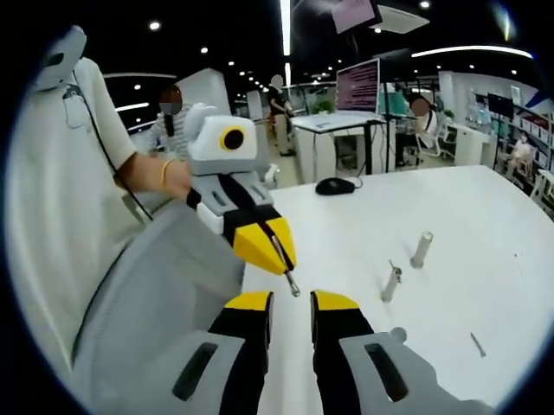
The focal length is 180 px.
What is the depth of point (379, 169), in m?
1.93
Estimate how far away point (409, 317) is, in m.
0.17
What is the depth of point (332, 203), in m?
0.45
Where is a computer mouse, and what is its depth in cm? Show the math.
Position in the image: (332, 184)
Opposite edges: (315, 188), (354, 184)
Span in pixels = √((354 - 315)² + (188 - 184)²) = 39 px
Real span ≈ 11.0 cm
Distance from the camera = focal length × real span / span in pixels = 180 × 11.0 / 39 = 50.8 cm
